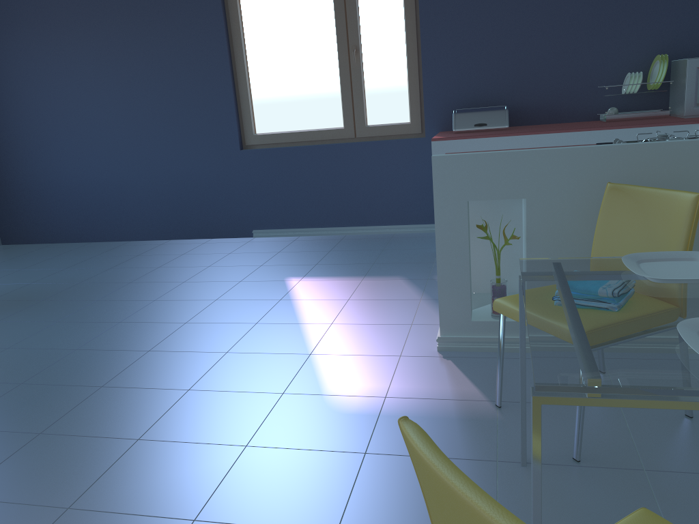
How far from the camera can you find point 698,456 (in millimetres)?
1680

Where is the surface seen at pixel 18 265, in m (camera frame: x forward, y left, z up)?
(4.73, 2.58, -0.02)

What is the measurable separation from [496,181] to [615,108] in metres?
2.22

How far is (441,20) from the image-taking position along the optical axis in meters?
4.21

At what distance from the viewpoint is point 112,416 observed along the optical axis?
2.19 meters

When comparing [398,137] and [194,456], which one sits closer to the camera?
[194,456]

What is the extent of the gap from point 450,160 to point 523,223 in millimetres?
509

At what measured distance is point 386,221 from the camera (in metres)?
4.70

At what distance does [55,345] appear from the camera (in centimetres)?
295

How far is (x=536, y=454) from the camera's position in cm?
100

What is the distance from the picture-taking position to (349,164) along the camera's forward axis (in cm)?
464

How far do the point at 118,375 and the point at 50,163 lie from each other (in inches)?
135

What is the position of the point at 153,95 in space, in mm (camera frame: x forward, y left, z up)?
(4857, 1575, 1334)

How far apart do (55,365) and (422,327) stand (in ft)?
5.43

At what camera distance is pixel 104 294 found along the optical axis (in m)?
3.74

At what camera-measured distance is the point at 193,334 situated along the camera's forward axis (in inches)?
115

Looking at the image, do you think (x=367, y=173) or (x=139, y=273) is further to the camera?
(x=367, y=173)

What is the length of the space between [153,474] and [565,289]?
1.30 metres

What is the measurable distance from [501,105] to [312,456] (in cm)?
319

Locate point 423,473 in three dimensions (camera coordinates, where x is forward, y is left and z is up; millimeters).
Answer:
(618, -76, -216)

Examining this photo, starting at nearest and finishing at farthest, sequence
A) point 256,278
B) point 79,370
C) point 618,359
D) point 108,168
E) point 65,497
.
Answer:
point 618,359 < point 65,497 < point 79,370 < point 256,278 < point 108,168

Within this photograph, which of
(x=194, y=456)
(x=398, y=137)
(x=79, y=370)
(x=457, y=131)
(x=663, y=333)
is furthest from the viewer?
(x=398, y=137)

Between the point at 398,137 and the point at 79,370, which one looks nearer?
the point at 79,370
